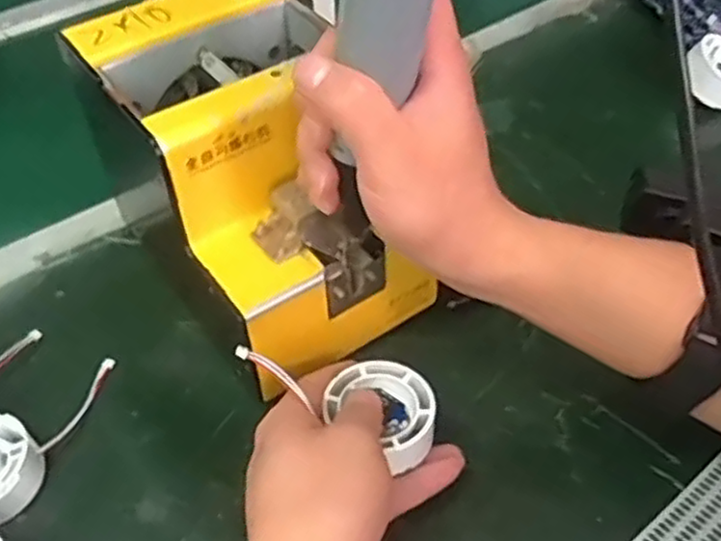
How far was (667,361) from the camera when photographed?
310 mm

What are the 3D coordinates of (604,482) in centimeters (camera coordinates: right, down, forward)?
(12.2, 10.6, 35.8)

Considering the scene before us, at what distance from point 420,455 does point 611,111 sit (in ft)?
1.128

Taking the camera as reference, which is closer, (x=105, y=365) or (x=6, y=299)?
(x=105, y=365)

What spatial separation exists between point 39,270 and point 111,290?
52 mm

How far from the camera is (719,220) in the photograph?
0.338m

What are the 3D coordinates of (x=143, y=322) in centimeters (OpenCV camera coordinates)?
(-13.2, 3.2, 43.9)

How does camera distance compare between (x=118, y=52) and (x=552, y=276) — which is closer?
(x=552, y=276)

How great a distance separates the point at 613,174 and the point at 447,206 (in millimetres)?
282

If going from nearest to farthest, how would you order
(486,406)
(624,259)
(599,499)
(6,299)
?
(624,259) < (599,499) < (486,406) < (6,299)

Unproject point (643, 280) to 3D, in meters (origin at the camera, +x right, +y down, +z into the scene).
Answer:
(0.117, 0.004, 0.301)

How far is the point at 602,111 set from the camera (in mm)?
572

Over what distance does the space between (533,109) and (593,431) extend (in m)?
0.293

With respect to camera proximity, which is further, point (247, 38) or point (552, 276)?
point (247, 38)

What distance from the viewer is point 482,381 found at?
39.8cm

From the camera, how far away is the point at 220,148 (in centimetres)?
34.3

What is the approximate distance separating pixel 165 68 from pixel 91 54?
0.041 meters

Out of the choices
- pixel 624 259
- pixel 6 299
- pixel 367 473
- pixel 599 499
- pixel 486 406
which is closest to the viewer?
pixel 367 473

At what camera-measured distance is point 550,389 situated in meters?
0.396

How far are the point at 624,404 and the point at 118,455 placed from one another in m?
0.268

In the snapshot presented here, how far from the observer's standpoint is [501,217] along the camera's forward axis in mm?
309

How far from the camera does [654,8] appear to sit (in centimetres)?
68.1

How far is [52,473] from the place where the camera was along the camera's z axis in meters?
0.366
